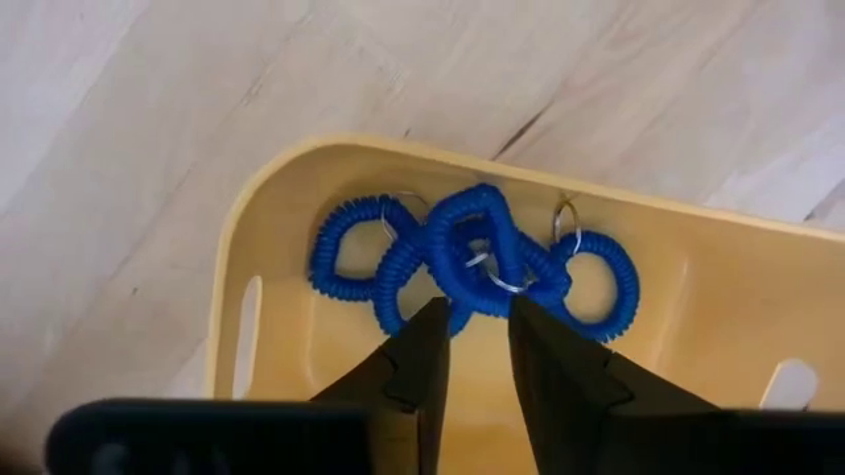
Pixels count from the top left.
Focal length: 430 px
Q1. 100 mm forward along the gripper axis — would that still leave it short of the blue keychains at <477, 251>? True or false?
A1. false

Q2. Is the blue keychains at <477, 251> leftward or rightward of the gripper?
A2. right

